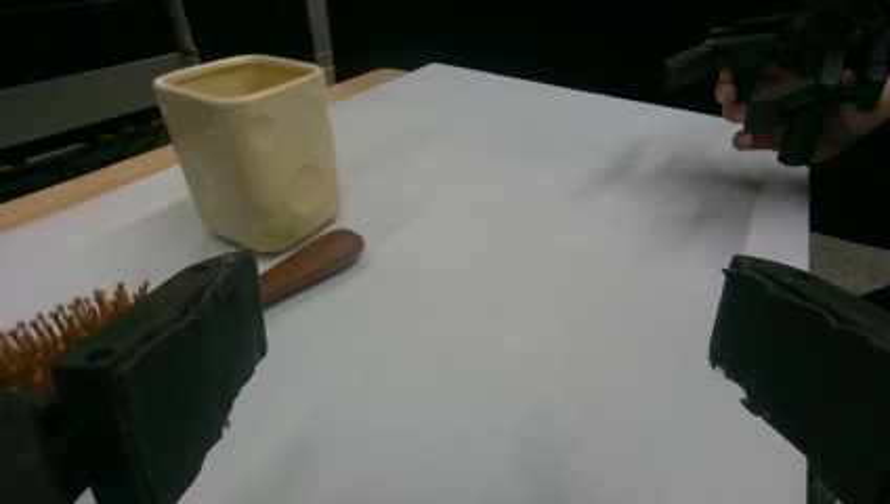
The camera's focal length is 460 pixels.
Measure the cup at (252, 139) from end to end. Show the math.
Real span ≈ 13.5 cm
Edge pixels: (232, 58), (280, 248)
Span in the image = sqrt((280 - 232)^2 + (248 - 58)^2) = 196 px
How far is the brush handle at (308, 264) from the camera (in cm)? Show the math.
Real span ≈ 2.5 cm
Edge pixels: (300, 248), (317, 282)
Span in the image = sqrt((317 - 300)^2 + (282 - 248)^2) = 38 px
Depth = focal length * real span / span in the image = 460 * 2.5 / 38 = 30.3 cm
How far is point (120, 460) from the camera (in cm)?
5.4
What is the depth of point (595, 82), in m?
0.674
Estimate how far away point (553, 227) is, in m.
0.345
